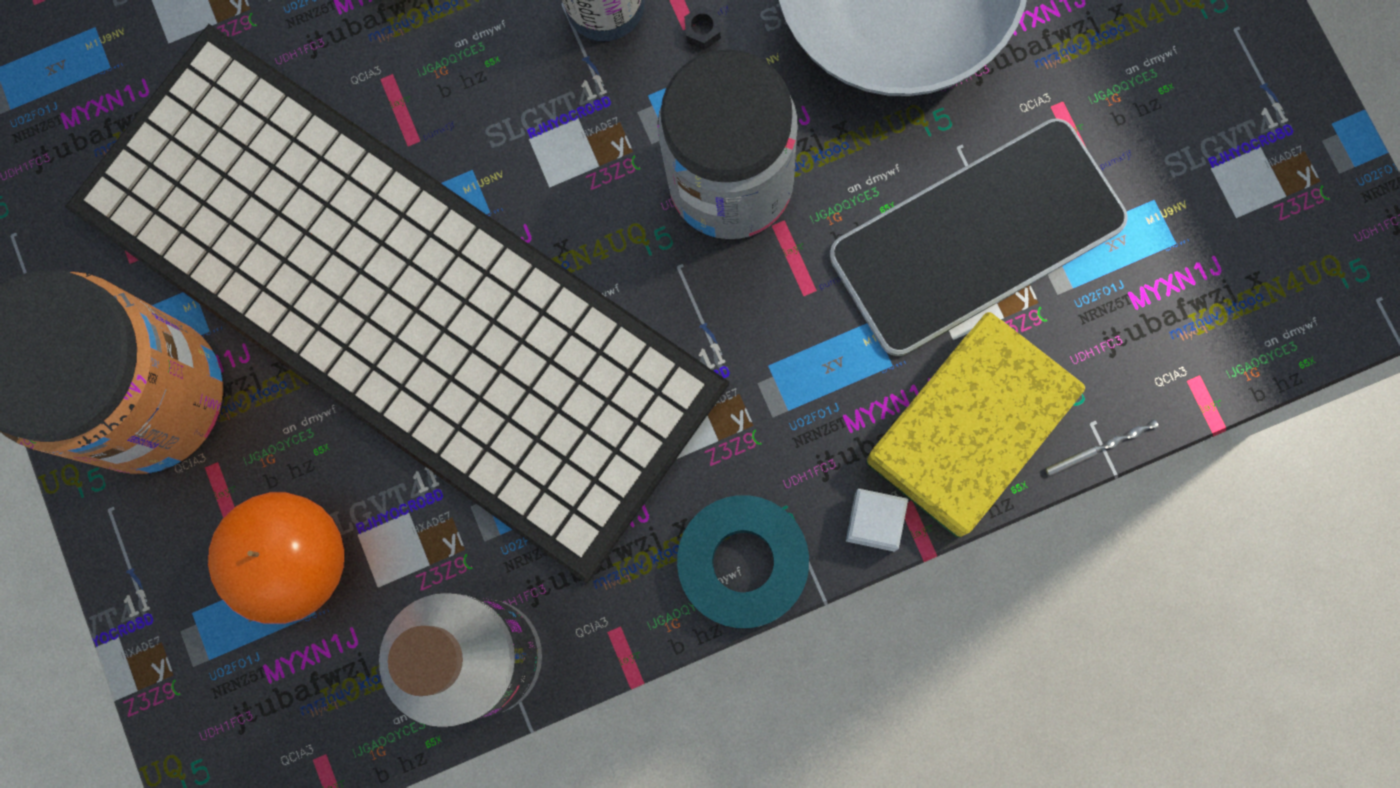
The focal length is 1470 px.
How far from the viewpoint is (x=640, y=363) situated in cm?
78.1

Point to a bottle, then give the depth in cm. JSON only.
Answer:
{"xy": [458, 659], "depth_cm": 63.6}

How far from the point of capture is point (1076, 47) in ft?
2.681

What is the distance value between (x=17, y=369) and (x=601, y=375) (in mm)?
282

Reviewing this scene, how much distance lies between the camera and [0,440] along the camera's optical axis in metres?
1.526

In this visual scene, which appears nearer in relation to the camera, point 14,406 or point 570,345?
point 14,406

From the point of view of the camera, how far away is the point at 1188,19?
81.7cm

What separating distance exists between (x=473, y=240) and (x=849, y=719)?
0.808 m

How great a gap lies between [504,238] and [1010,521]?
0.310m

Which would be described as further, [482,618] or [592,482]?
[592,482]

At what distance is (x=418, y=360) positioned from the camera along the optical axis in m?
0.788

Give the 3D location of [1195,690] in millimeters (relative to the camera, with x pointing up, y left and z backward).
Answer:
(-289, -482, -1434)

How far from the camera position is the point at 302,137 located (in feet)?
2.657

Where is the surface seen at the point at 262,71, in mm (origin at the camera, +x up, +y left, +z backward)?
(180, 244, -820)

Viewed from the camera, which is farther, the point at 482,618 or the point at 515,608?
the point at 515,608

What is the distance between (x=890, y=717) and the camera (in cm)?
144.2

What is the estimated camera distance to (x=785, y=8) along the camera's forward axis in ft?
2.570

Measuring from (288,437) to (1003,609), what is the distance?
85.9cm

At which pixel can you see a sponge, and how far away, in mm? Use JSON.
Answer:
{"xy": [975, 425], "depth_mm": 752}
